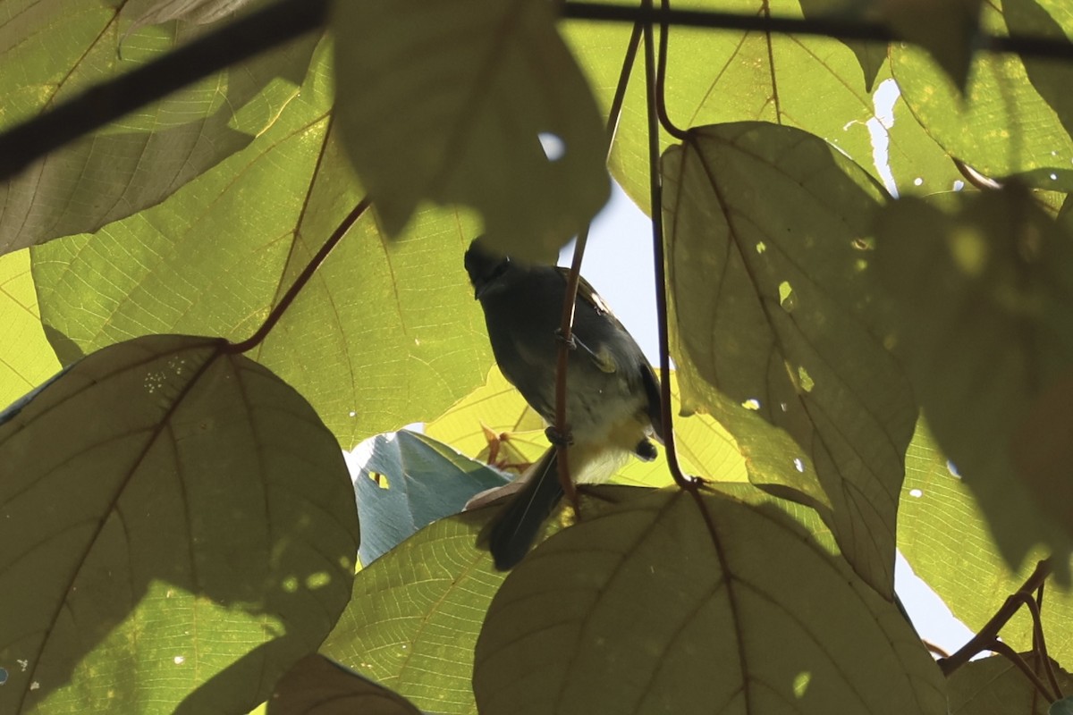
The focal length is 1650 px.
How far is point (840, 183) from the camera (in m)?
0.57
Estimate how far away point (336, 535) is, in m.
0.63
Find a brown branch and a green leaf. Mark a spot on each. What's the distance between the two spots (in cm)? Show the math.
Brown branch: pixel (572, 286), depth ≈ 54.5 cm
Green leaf: pixel (790, 318), depth ≈ 57.3 cm
Difference across the image ≈ 7.7 cm
Depth difference = 57.3 − 54.5 = 2.8 cm
Distance = √(difference across the image² + depth difference²) = √(7.7² + 2.8²) = 8.2 cm
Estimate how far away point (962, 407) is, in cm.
37.2
